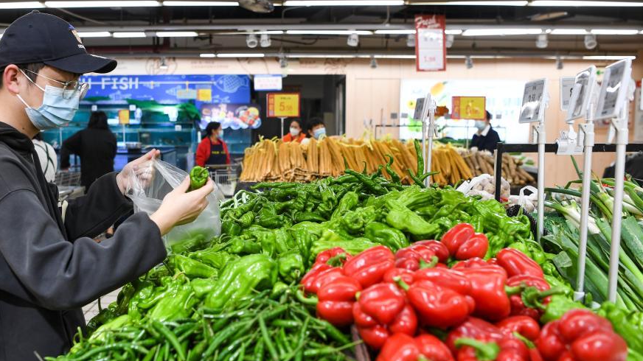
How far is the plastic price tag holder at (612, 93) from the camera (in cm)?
189.0
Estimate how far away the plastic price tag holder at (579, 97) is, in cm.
222.3
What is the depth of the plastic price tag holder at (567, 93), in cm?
287.5
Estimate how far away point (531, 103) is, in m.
2.748
